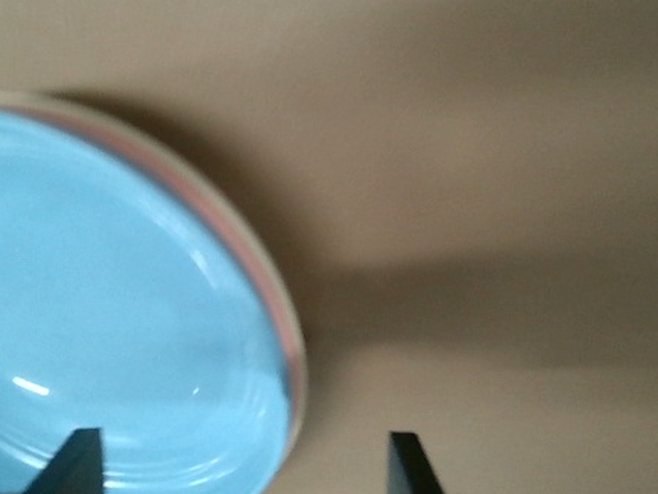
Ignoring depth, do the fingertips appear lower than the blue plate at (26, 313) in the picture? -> Yes.
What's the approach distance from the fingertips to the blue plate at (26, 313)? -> I'd say 0.088 m.
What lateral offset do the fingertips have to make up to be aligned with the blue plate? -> Close to 0.100 m to the left.
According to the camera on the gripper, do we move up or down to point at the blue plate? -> In the picture, up.
